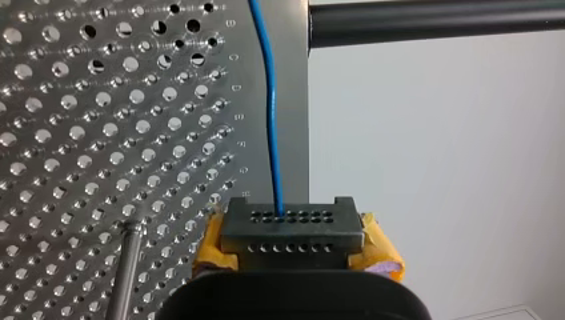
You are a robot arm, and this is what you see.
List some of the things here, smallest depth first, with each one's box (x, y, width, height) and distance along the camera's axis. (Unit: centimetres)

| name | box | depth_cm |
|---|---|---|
| metal rod | [105, 223, 39, 97] | 22.3 |
| perforated metal panel | [0, 0, 308, 320] | 25.5 |
| black metal bar | [310, 0, 255, 48] | 29.4 |

